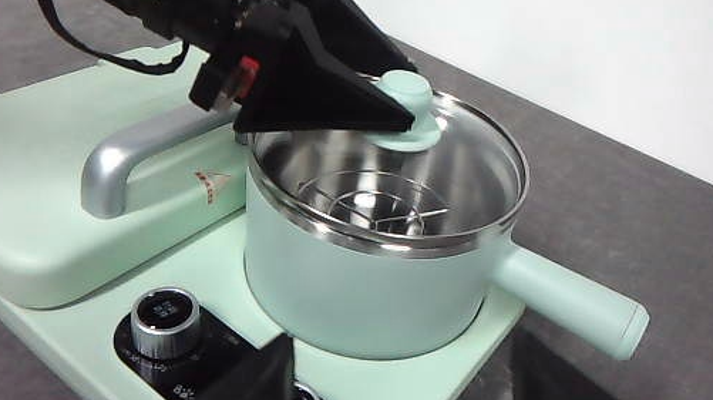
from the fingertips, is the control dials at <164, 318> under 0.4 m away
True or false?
True.
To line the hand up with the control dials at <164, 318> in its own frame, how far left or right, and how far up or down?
Left 0.122 m / down 0.104 m.
